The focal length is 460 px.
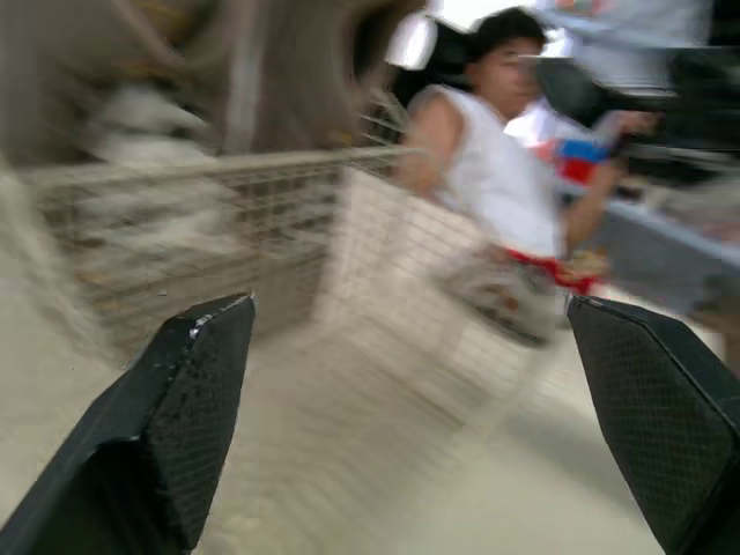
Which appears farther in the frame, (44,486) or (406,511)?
(406,511)

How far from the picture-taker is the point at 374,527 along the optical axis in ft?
0.88

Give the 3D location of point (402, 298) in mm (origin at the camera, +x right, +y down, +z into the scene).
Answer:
(31, 23, 489)

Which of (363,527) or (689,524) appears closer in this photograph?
(689,524)

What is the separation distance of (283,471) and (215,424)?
238 millimetres

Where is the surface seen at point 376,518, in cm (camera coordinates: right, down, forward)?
(0.1, 14.5, 27.3)

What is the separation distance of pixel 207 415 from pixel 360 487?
0.25m

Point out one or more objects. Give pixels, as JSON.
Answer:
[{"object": "person", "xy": [493, 174]}]

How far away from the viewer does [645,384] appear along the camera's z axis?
0.238ft

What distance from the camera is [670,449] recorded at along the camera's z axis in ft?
0.22

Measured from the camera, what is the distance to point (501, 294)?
0.48 m

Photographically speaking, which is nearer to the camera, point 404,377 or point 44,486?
point 44,486

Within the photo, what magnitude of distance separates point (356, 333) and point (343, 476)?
0.15m

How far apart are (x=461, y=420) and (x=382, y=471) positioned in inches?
3.50

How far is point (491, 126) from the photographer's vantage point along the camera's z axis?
41.30 inches

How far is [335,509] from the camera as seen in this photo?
272 millimetres

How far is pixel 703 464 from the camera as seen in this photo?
60 mm

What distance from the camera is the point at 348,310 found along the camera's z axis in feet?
1.47
